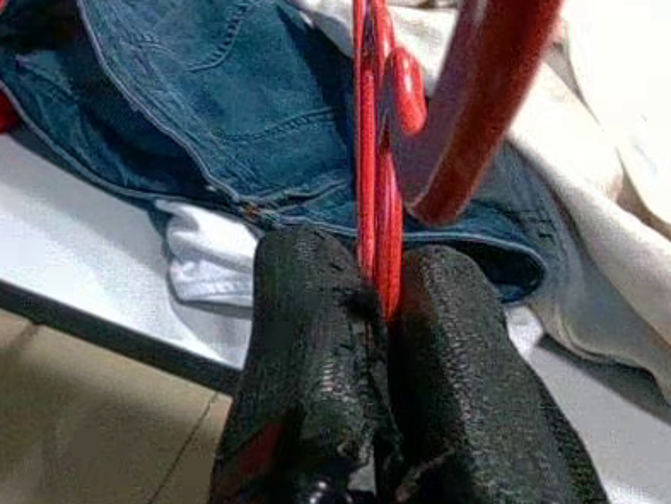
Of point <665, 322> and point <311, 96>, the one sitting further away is point <311, 96>.
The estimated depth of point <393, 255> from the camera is 8.7 cm.
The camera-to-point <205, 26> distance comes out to 44.9 cm.
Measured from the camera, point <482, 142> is 5.6 cm away.
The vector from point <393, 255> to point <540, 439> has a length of 3.2 cm.
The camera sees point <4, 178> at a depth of 34.4 cm.
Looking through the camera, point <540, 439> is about 6.3 cm away.
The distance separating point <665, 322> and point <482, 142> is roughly 25.4 cm.
